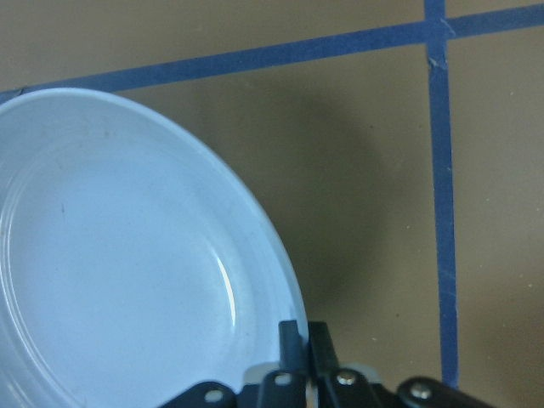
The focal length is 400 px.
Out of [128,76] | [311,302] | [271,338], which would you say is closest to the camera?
[271,338]

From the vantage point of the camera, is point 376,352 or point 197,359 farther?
point 376,352

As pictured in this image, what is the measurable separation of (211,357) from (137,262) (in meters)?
0.057

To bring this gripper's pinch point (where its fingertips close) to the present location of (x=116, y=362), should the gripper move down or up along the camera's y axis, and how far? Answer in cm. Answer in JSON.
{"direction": "down", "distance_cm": 2.2}

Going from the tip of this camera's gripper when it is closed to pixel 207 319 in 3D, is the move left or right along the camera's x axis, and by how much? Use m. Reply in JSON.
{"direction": "left", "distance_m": 0.042}

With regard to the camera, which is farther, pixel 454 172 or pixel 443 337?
pixel 443 337

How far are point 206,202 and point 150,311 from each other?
62 millimetres

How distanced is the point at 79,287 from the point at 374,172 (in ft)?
0.527

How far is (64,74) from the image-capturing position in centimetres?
20.7

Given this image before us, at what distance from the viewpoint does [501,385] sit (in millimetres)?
235

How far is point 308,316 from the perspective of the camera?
0.231 m

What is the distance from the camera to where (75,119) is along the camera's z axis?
0.164 meters

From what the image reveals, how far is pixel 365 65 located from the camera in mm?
198

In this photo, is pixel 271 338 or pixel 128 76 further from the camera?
pixel 128 76

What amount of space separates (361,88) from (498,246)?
0.376ft

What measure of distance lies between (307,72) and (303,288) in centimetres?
11.8

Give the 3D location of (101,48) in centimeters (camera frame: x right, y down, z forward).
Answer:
(-8.8, -8.0, 20.3)

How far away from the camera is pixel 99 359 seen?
0.655ft

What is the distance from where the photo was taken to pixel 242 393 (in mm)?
114

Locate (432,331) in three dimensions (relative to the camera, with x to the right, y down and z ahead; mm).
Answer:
(92, 74, 229)

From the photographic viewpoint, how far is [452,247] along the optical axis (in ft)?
0.713

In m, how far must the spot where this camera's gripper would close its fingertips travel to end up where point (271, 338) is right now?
0.021

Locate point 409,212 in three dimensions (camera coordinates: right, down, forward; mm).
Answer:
(73, 4, 214)

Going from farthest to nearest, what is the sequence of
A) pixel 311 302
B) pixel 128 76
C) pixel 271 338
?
pixel 311 302 → pixel 128 76 → pixel 271 338

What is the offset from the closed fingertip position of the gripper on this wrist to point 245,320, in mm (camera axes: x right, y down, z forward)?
(-25, -5, 20)

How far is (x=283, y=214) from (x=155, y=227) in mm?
70

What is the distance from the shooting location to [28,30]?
0.663ft
